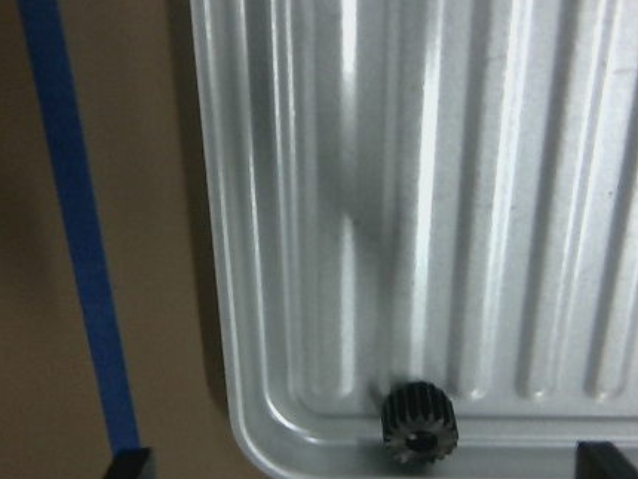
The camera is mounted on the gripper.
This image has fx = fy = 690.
Pulling the gear at (420, 433) to centre it in the picture: is the trailing edge its right or left side?
right
If you push the gear at (420, 433) toward the centre of the photo, on which side of it are you, right or left?
right
